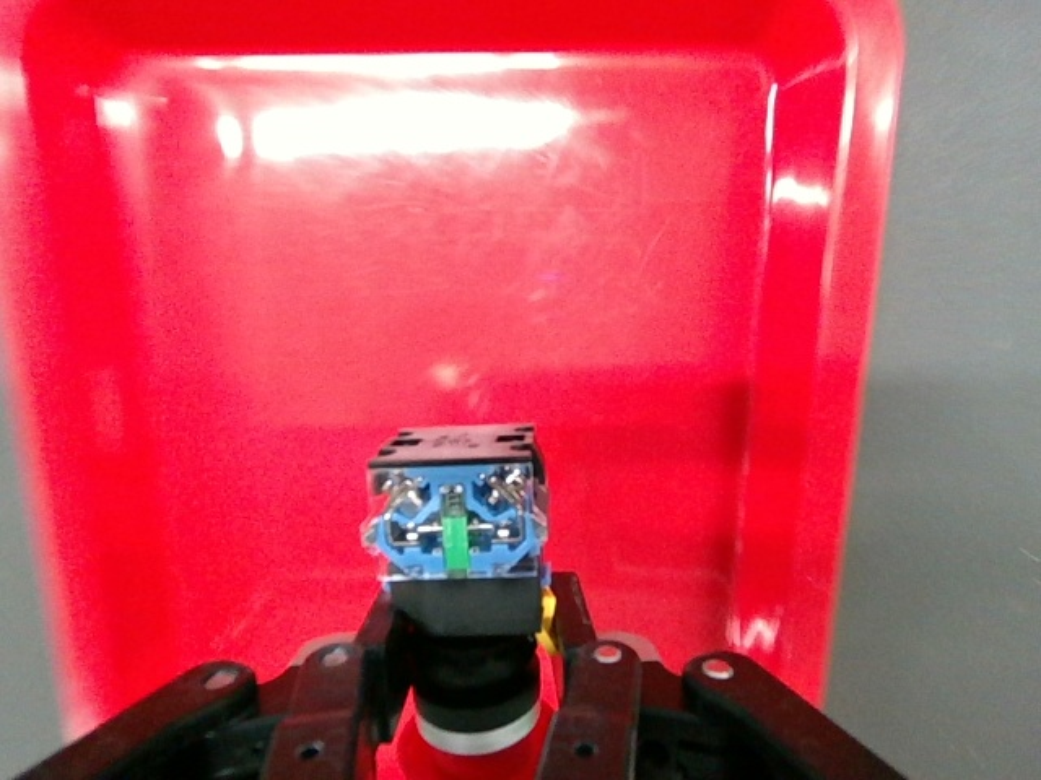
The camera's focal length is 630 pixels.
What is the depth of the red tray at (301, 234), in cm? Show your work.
Physical size: about 26.8 cm
Edges: (13, 366), (864, 366)
Apparent size = 864 - 13 = 851 px
Depth = focal length * physical size / apparent size = 630 * 26.8 / 851 = 19.8 cm
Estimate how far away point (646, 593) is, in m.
0.235
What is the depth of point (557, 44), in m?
0.195
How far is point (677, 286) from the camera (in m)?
0.210
